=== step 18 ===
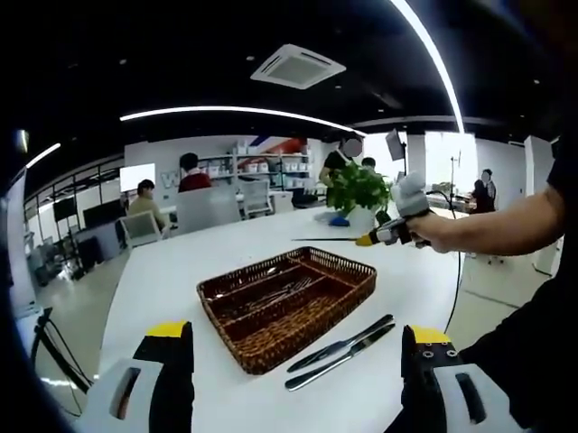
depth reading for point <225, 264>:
59.5 centimeters.
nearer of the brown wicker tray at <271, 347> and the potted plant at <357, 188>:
The brown wicker tray.
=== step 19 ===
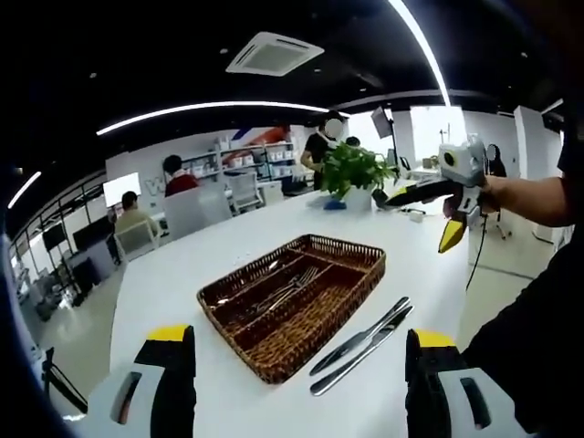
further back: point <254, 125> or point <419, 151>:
Point <254, 125>.
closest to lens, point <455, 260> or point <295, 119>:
Point <455, 260>.
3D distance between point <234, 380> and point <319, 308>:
19.8 centimeters.
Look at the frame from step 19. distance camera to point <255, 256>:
59.3 centimeters.
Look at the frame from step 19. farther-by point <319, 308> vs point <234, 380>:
12.5 centimeters.
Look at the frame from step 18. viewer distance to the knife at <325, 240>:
79.3 centimeters.
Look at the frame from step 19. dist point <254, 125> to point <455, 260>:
587.1 centimeters.
